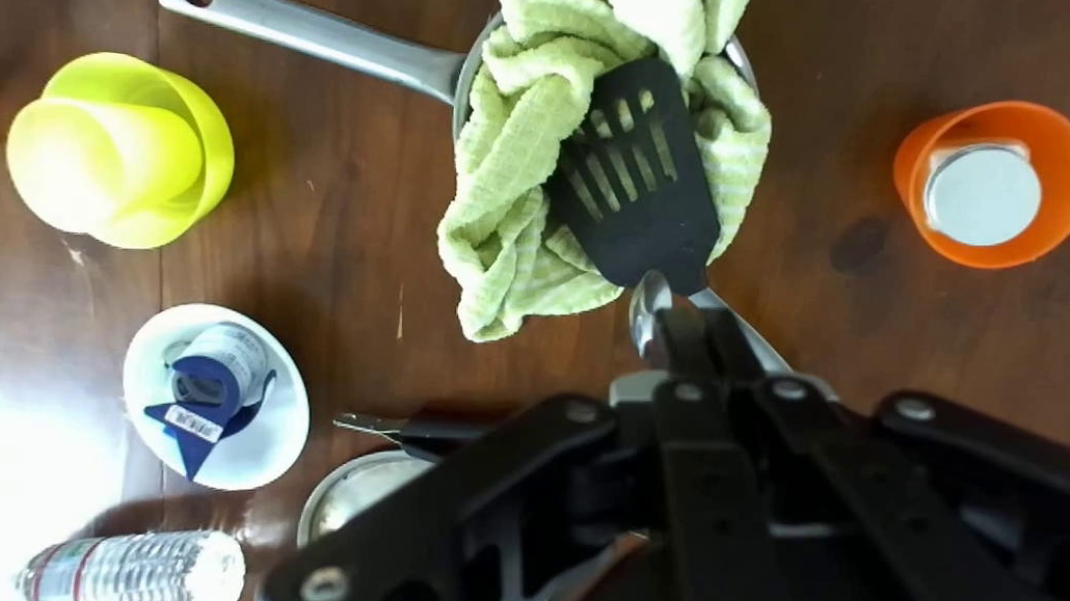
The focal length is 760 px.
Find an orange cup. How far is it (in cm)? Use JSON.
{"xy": [1066, 208], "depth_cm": 35.0}
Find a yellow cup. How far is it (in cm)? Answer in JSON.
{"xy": [143, 157], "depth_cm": 44.1}
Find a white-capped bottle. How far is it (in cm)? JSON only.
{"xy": [984, 196], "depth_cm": 33.4}
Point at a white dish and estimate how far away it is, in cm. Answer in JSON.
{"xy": [278, 427], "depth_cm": 52.0}
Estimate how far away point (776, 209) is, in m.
0.452
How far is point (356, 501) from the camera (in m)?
0.554
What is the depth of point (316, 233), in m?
0.513
